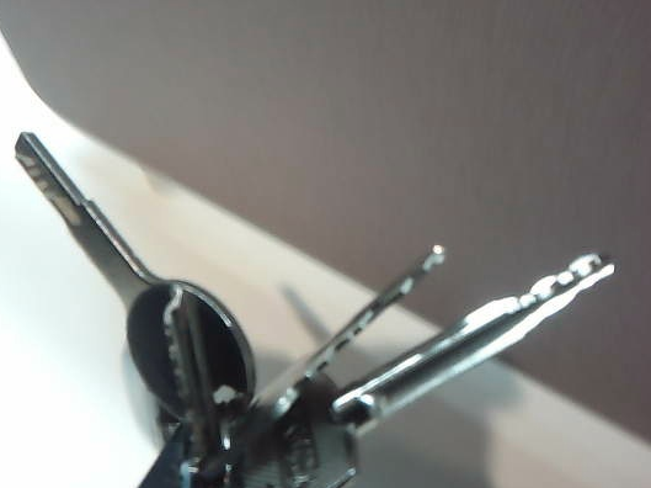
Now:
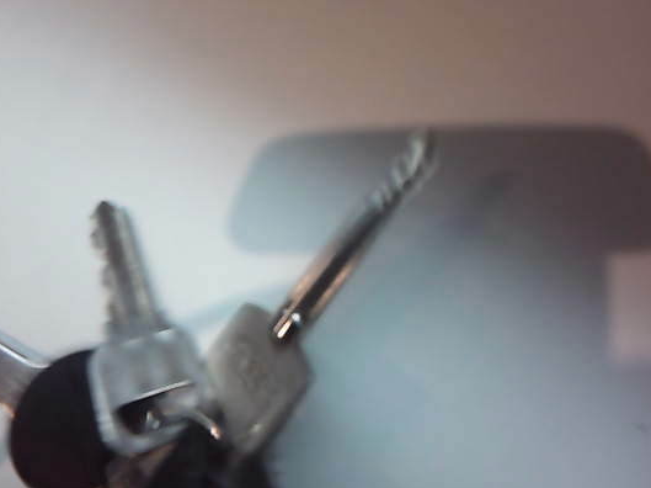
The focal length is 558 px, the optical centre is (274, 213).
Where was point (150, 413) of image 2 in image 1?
out of view
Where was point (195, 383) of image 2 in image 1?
out of view
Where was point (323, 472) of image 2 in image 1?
out of view
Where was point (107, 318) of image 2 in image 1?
out of view
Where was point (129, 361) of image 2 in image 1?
out of view
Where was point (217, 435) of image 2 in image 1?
on the gripper
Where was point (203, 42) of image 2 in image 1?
hidden
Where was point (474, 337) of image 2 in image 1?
out of view
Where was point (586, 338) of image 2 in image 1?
out of view
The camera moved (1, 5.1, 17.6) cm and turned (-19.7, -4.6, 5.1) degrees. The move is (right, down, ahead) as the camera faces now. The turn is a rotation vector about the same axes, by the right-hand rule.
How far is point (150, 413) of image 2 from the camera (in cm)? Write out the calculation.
In image 1: out of view, so can't triangulate
Estimated depth ≈ 10.3 cm
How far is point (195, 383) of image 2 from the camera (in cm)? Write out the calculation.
In image 1: out of view, so can't triangulate
Estimated depth ≈ 10.6 cm
